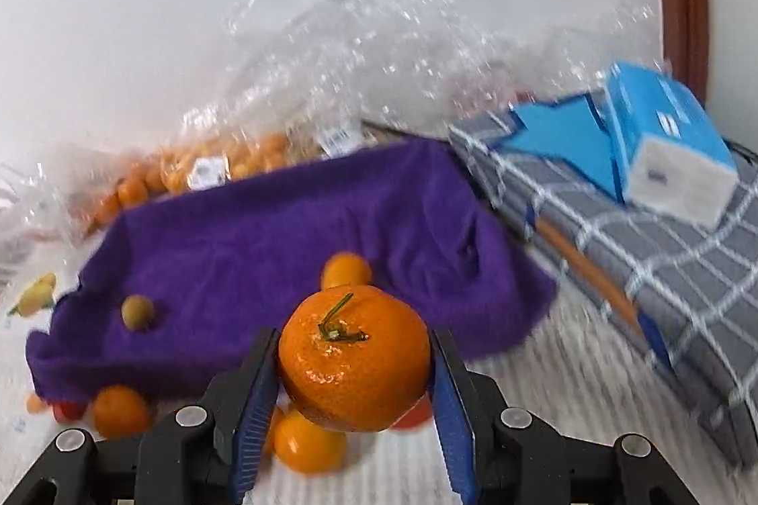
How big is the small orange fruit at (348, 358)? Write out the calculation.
Actual span ~ 3.8 cm
Edges: (278, 358), (430, 358)
Span in the image = 430 - 278 = 152 px
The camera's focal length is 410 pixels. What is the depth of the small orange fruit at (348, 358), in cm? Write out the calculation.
Distance = focal length * actual span / span in the image = 410 * 3.8 / 152 = 10.2 cm
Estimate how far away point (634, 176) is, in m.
0.235
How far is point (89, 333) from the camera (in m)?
0.282
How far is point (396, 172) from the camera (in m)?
0.352
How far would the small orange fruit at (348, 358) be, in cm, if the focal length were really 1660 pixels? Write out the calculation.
Distance = focal length * actual span / span in the image = 1660 * 3.8 / 152 = 41.5 cm
